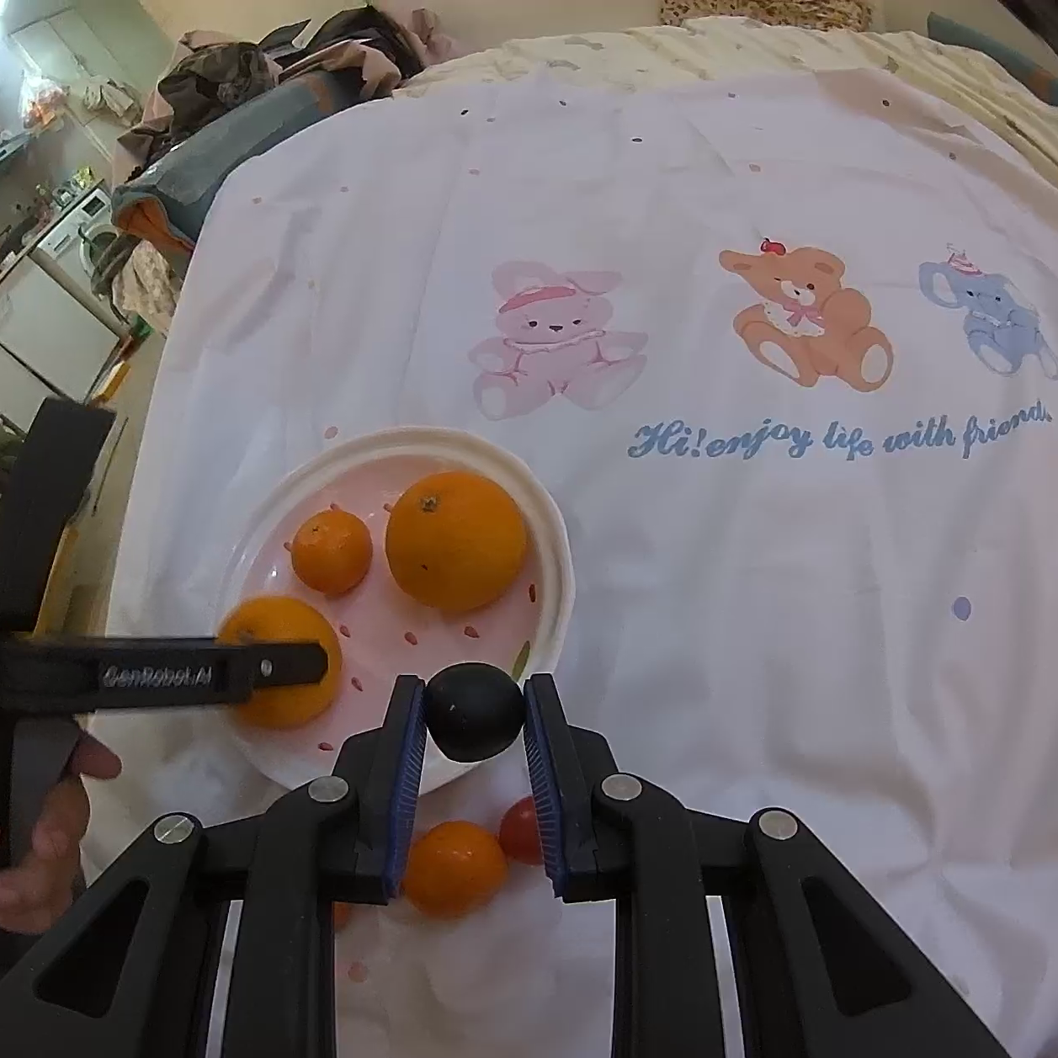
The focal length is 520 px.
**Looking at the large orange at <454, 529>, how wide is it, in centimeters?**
roughly 6.2cm

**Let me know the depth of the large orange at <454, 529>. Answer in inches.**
I'd estimate 8.5in.

